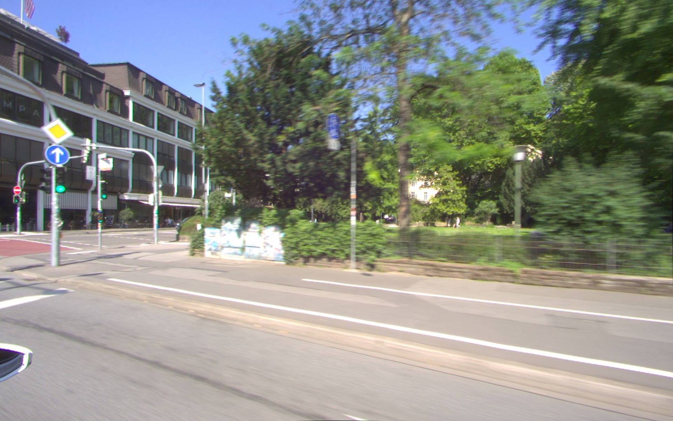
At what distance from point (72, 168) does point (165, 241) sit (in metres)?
18.5

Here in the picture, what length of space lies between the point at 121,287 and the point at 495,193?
72.9 m

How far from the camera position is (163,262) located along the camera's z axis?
37.0 feet

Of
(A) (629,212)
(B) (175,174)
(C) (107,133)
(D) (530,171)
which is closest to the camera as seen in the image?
(A) (629,212)

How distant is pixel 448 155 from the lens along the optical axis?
7590 mm

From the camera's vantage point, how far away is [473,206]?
231ft

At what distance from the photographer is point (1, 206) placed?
30524mm

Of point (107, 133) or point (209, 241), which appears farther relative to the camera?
point (107, 133)

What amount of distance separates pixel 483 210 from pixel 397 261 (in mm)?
54820

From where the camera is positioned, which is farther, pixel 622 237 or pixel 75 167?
pixel 75 167

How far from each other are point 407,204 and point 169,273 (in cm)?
664

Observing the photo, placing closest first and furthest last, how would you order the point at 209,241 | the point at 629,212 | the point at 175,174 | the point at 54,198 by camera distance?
the point at 629,212 → the point at 209,241 → the point at 54,198 → the point at 175,174

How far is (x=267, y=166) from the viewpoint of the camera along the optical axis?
9402mm

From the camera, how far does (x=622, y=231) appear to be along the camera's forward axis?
272 inches

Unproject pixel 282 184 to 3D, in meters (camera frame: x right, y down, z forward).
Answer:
(-1.57, -0.89, 9.96)

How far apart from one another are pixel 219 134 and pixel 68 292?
4956 mm

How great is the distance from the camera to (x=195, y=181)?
50712 millimetres

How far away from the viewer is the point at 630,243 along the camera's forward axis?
271 inches

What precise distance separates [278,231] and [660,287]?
909cm

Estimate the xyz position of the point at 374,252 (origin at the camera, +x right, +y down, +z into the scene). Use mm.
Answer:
(989, 907, 9164)

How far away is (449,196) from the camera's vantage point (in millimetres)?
57580

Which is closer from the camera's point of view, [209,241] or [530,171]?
[209,241]

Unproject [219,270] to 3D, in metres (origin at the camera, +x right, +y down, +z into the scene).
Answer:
(-3.21, 1.41, 9.40)
